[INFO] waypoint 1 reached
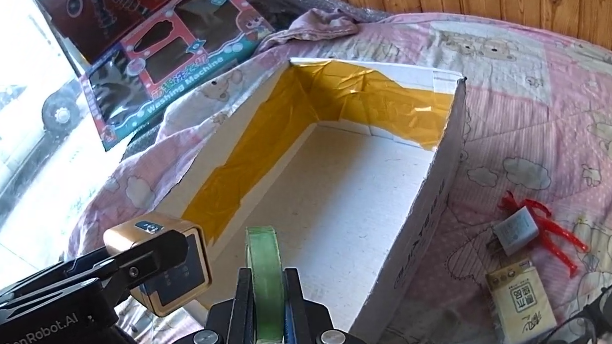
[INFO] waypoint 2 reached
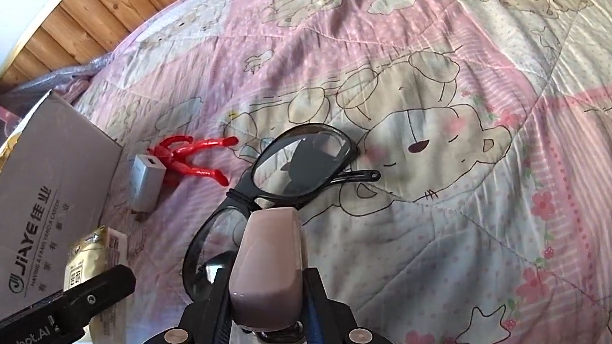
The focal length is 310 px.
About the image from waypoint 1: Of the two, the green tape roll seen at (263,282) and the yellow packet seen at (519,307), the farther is the yellow packet.
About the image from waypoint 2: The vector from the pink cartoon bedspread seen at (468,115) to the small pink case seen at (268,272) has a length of 15.7cm.
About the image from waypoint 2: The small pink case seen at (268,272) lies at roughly 10.6cm from the camera.
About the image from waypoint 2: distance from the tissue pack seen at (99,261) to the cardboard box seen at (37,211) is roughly 13.8cm
